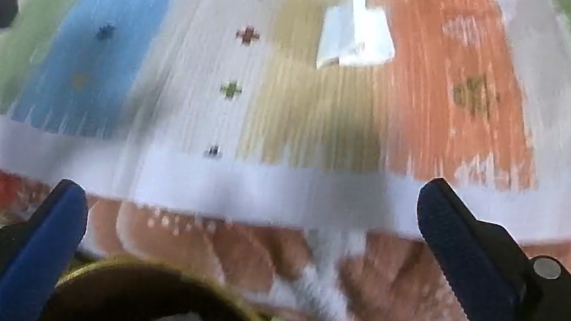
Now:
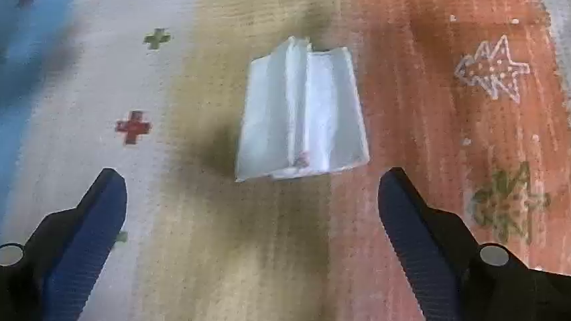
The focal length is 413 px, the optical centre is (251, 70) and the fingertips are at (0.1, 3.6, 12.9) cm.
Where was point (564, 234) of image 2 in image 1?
[510, 114]
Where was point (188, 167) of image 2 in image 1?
[285, 57]
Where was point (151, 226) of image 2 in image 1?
[259, 85]
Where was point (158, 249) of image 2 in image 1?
[263, 98]
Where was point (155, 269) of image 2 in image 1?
[260, 109]
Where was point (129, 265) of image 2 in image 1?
[242, 106]
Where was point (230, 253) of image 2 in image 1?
[312, 101]
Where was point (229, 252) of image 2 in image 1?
[311, 101]
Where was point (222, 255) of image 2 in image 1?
[306, 103]
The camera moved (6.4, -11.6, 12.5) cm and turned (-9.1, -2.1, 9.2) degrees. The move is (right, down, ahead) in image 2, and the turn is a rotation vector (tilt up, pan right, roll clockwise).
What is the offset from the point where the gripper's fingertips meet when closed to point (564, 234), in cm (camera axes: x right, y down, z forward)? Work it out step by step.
Match in image 1: (510, 114)
Lens distortion: too large to triangulate
Depth ≈ 13.7 cm
Right of the camera ≈ 14.3 cm
Down from the camera ≈ 7.5 cm
Offset = (right, down, depth) - fingertips = (14.3, 7.5, 13.7) - (0.1, 3.6, 12.9) = (14.2, 3.9, 0.8) cm
Would the fingertips close on that exact spot? no
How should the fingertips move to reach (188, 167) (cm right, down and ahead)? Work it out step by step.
Match in image 1: (285, 57)
Lens distortion: small
Corrected for the turn = (285, 57) rotated by (9.1, 2.1, -9.2) degrees = (293, -16)
Parallax in y = -16 - 167 = -183 px
Pixels from centre = -16 - 70 = -86 px
Depth = (focal length · move down - pixels from centre · move ahead) / parallax = (413 · (-11.6) - (-86) · 12.5) / (-183) = (-4790.8 - (-1075)) / (-183) = -3715.8 / (-183) = 20.3 cm
Right of the camera ≈ -3.2 cm
Down from the camera ≈ 4.9 cm
Offset = (right, down, depth) - fingertips = (-3.2, 4.9, 20.3) - (0.1, 3.6, 12.9) = (-3.3, 1.3, 7.4) cm
Would the fingertips close on that exact spot? no
